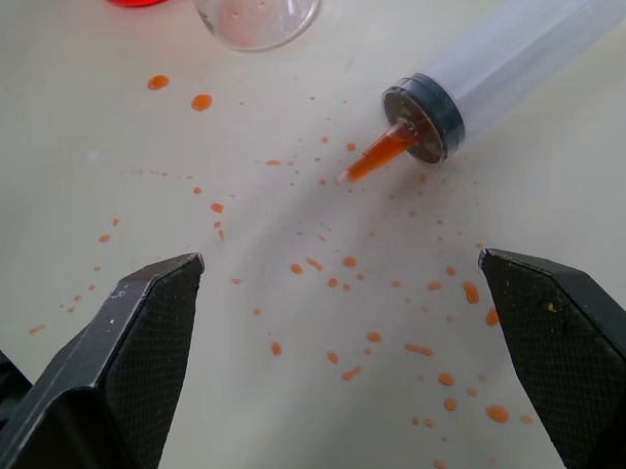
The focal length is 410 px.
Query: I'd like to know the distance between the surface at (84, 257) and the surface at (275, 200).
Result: 9.7 cm
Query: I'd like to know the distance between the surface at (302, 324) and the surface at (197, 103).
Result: 12.8 cm
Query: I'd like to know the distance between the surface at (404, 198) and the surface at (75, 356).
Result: 12.8 cm
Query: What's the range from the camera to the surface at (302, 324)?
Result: 15.5 cm
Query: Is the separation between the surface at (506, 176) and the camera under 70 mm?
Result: no
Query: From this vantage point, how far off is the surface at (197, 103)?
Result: 20.8 cm
